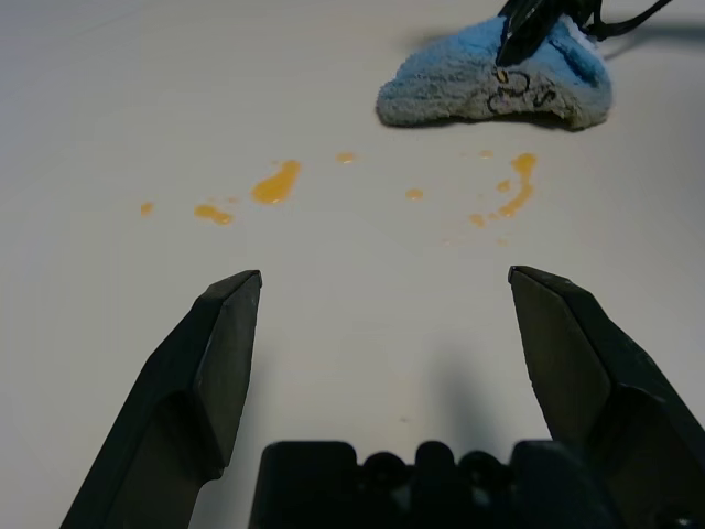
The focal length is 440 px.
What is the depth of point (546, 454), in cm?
6.2
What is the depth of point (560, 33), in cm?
27.3
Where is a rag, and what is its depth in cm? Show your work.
Pixel: (448, 79)
Edges: (398, 69), (608, 73)
Apparent size = √((608 − 398)² + (73 − 69)²) = 210 px
Real size ≈ 13.2 cm
Depth = focal length × real size ÷ apparent size = 440 × 13.2 ÷ 210 = 27.7 cm
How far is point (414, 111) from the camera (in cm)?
29.0
